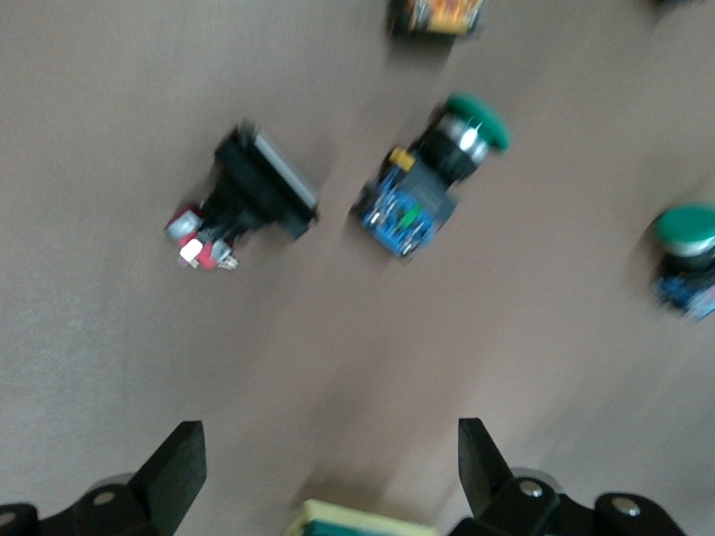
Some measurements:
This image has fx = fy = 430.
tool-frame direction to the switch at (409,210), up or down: Up
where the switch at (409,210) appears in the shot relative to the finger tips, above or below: Above
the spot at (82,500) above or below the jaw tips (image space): Below
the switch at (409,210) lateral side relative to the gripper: Right
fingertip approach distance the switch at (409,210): 0.047 meters
